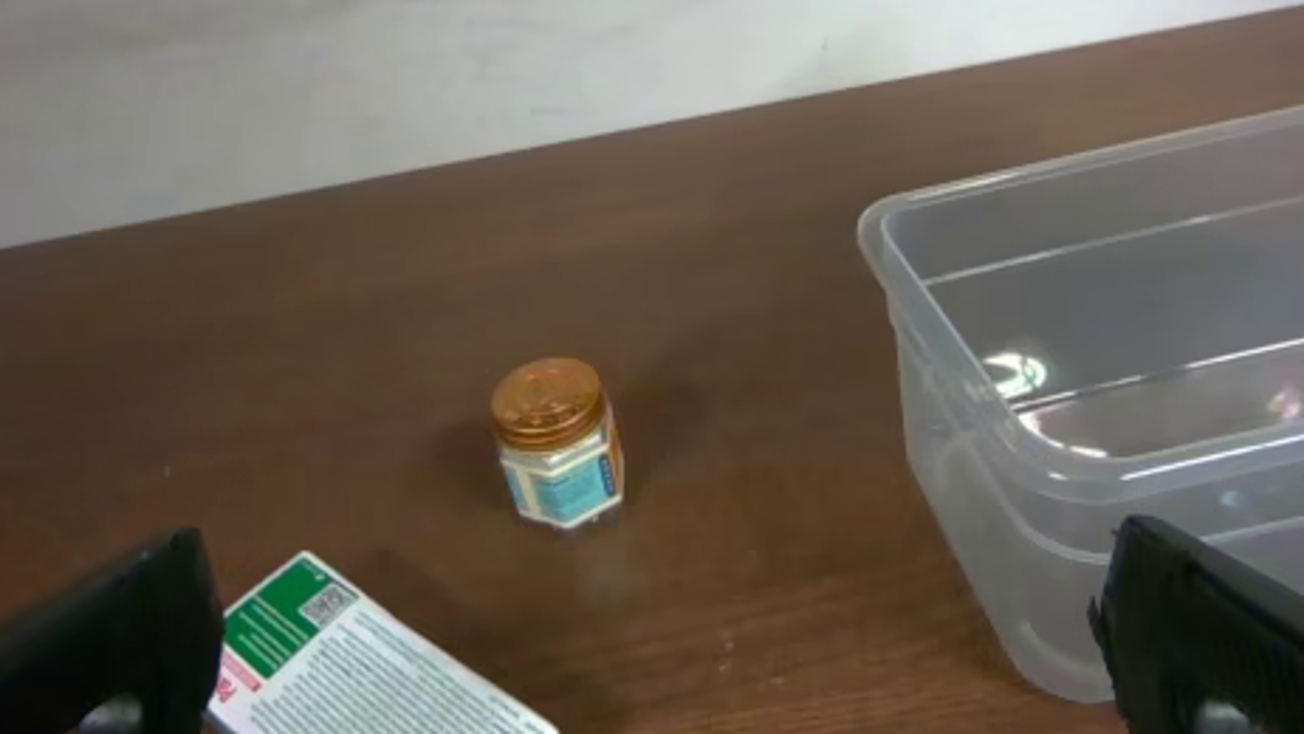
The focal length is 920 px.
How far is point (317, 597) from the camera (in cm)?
29.0
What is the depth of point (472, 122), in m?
0.625
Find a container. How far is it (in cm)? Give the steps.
Location: (548, 402)
Endpoints: (540, 363), (576, 526)
Span in the image = √((576 − 540)² + (526 − 363)²) = 167 px
True span ≈ 6.0 cm
Distance = focal length × true span / span in the image = 920 × 6.0 / 167 = 33.1 cm
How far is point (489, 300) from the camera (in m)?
0.479
